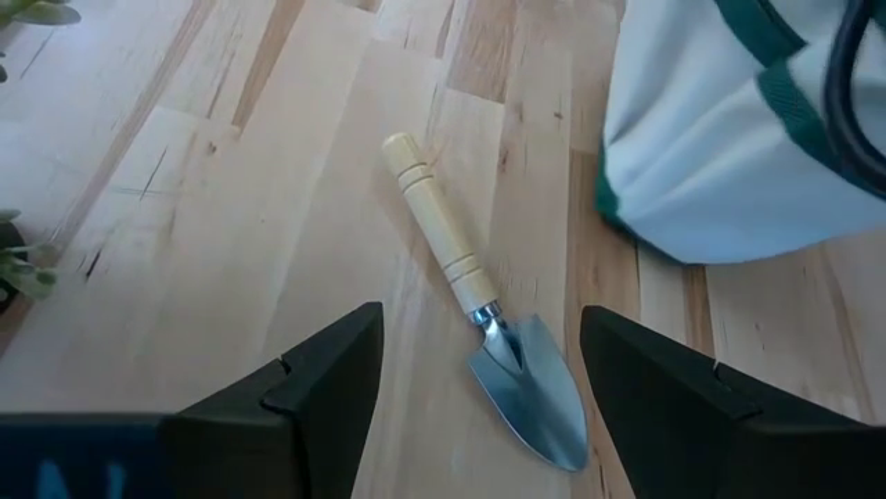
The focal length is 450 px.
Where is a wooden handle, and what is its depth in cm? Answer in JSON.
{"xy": [407, 165], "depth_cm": 21.6}
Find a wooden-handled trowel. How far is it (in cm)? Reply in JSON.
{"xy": [518, 365], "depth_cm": 20.4}
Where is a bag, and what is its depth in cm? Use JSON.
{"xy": [727, 185], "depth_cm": 18.8}
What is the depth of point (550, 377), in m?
0.208
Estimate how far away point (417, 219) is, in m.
0.216
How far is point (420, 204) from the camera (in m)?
0.213
